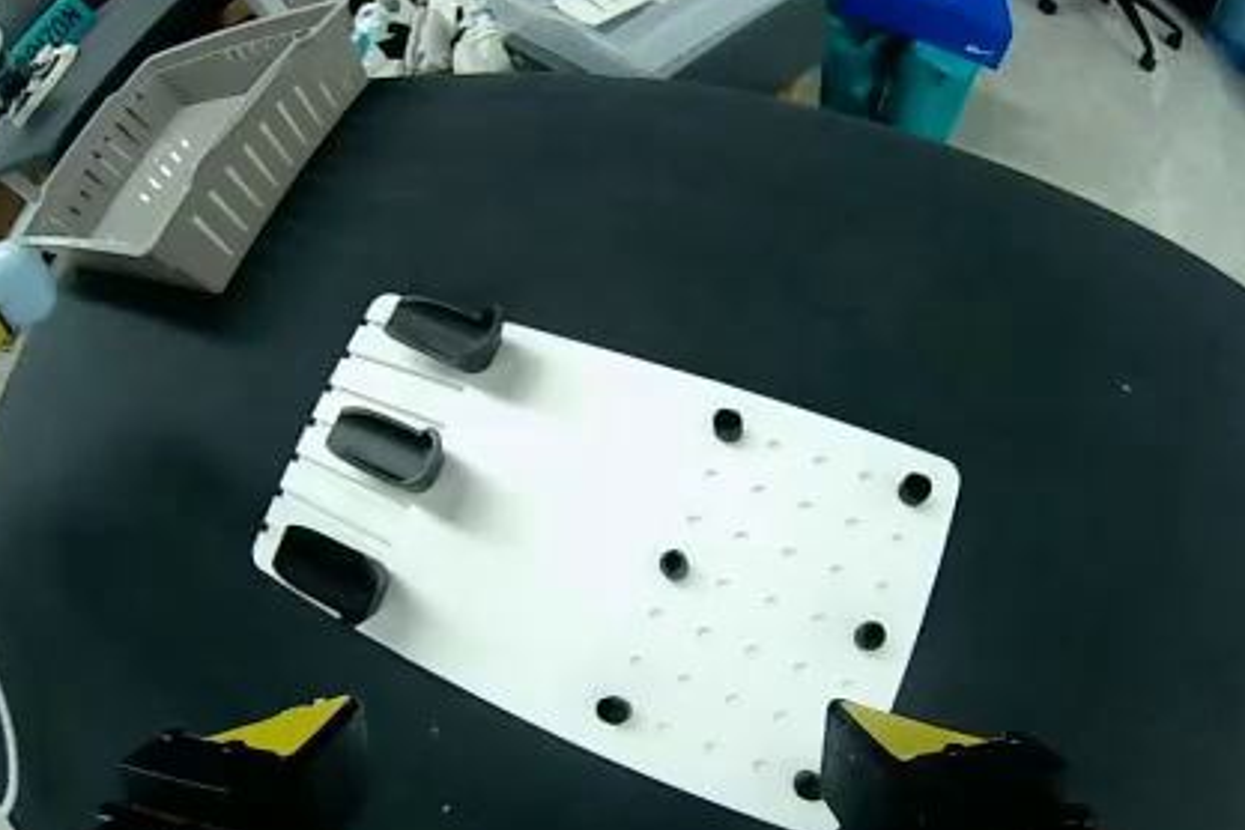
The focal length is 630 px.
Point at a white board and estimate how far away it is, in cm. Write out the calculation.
Position in the image: (613, 538)
Opposite edges: (533, 722), (674, 370)
Size in the image = √((674 − 533)² + (722 − 370)²) = 379 px
Physical size ≈ 15.8 cm
Distance from the camera = focal length × physical size ÷ size in the image = 630 × 15.8 ÷ 379 = 26.3 cm
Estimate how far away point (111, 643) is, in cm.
30.9
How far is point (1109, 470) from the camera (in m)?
0.218
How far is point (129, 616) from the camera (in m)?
0.310
